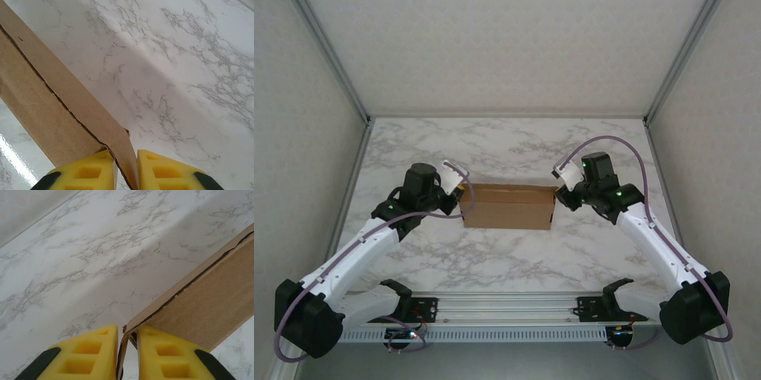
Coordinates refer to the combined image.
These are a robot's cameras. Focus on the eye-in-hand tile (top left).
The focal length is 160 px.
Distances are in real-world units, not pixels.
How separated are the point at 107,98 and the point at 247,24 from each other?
37.6cm

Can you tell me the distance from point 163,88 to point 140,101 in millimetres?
52

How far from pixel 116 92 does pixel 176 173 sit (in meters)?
0.234

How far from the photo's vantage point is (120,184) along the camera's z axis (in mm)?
248

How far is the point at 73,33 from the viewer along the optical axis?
324 millimetres

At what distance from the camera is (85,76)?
298mm

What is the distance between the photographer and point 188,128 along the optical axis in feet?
0.933

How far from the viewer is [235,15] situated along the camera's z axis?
0.375 m

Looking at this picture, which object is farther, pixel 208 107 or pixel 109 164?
pixel 208 107

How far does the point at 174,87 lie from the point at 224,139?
0.130 metres

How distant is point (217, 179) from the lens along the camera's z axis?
0.861 feet

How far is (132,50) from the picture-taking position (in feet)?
1.059

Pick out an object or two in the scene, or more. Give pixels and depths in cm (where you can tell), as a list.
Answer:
- marble table [178,79]: 31.2 cm
- paper box [44,115]

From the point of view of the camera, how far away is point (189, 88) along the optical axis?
308 millimetres

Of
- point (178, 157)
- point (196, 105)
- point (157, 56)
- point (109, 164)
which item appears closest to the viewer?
point (109, 164)

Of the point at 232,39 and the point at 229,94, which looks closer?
the point at 229,94

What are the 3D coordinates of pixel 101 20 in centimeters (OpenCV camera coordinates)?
(-5.5, -16.6, 33.9)

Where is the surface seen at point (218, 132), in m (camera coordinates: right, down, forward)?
(0.168, 0.068, 0.286)
